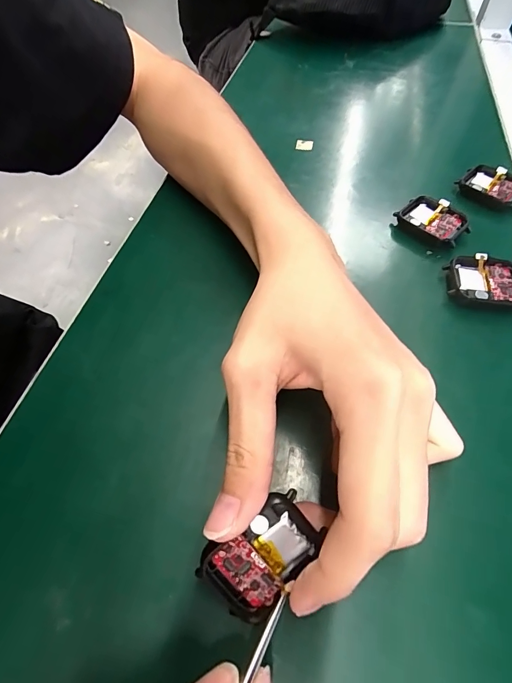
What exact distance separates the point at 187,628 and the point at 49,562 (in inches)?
2.64

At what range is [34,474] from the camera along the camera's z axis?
0.187 m

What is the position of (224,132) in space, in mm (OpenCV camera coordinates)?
(-23, -150, 236)

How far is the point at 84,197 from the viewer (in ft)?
4.515

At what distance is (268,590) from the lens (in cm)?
15.6

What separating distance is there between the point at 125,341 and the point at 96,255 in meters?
1.204

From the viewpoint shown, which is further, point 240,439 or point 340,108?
point 340,108

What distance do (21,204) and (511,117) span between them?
159.2 cm

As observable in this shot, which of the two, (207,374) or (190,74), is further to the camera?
(190,74)

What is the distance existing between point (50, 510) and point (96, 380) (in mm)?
65

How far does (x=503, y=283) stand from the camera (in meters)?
0.227

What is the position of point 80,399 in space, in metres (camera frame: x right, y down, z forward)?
(-0.098, 0.030, 0.203)

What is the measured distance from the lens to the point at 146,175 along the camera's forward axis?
146.5cm

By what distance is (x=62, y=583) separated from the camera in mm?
168

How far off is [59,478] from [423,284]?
0.811 ft

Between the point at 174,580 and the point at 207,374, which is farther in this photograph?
the point at 207,374

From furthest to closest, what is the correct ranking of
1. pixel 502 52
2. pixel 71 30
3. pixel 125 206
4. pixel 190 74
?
pixel 125 206
pixel 502 52
pixel 190 74
pixel 71 30

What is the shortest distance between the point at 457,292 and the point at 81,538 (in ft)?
0.807

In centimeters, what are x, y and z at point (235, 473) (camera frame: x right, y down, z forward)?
(-0.8, 5.0, 14.9)

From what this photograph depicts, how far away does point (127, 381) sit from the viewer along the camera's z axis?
0.685 feet

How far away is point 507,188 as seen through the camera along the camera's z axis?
0.272 metres

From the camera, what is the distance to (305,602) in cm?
14.2

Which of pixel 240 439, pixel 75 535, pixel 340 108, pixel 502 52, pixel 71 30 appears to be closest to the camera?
pixel 240 439
